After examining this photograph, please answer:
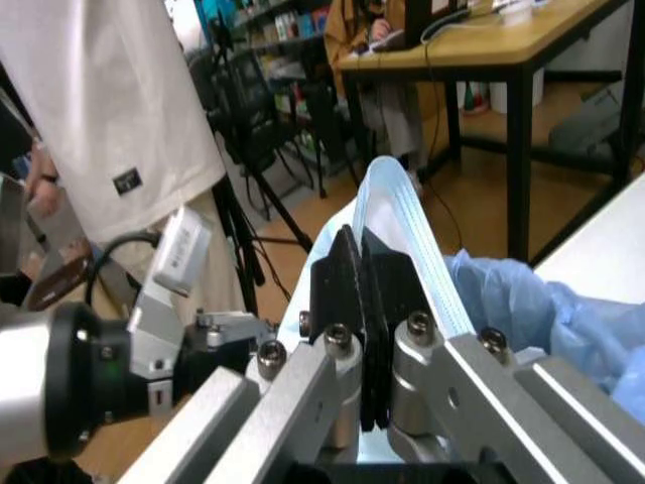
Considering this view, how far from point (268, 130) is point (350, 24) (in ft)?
3.69

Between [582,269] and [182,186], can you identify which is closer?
[582,269]

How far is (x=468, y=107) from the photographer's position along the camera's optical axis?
268.4 centimetres

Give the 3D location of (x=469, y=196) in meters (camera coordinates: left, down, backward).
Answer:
(-0.886, -0.209, -1.892)

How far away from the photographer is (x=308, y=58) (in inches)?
75.78

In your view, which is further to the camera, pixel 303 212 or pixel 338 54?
pixel 303 212

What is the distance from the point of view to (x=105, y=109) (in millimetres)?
581

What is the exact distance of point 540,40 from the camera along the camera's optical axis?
892 mm

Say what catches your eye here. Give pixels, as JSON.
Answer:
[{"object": "pale blue face mask", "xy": [403, 232]}]

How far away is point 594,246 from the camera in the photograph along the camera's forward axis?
1.070 feet

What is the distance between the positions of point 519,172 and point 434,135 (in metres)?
1.55

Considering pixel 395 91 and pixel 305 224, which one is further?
pixel 305 224

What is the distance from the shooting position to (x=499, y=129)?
2.28m

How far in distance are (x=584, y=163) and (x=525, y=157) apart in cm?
89.8

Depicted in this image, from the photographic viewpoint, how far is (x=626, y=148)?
135.1 centimetres

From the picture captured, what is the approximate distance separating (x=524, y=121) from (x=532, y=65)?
0.12 meters

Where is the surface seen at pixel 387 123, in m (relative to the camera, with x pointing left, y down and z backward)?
(-0.357, -0.459, -1.657)

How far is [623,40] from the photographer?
6.369 ft
